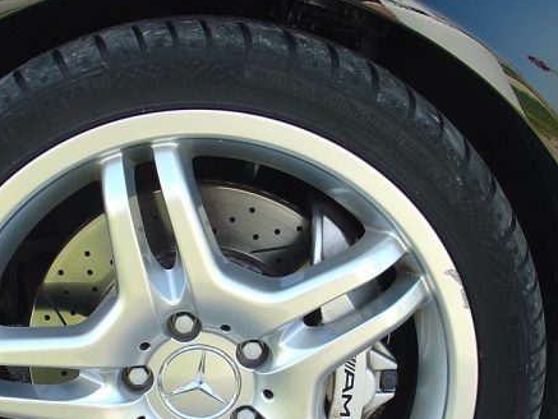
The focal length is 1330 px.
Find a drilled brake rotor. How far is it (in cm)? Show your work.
Location: (235, 235)
Edges: (26, 371), (327, 222)
Span in pixels = √((327 − 26)² + (371 − 222)²) = 336 px
True span ≈ 33.3 cm
Distance from the camera = focal length × true span ÷ span in pixels = 1330 × 33.3 ÷ 336 = 131.8 cm
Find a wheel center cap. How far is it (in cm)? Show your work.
Location: (199, 383)
Edges: (158, 380), (240, 385)
Span in pixels = √((240 − 158)² + (385 − 380)²) = 82 px
True span ≈ 7.7 cm
Distance from the camera = focal length × true span ÷ span in pixels = 1330 × 7.7 ÷ 82 = 124.9 cm
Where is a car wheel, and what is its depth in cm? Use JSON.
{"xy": [202, 344], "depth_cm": 123.6}
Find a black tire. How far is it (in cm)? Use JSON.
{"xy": [206, 83], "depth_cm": 116.5}
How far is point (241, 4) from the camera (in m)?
1.266
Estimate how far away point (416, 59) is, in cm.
124.5
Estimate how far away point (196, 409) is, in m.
1.262
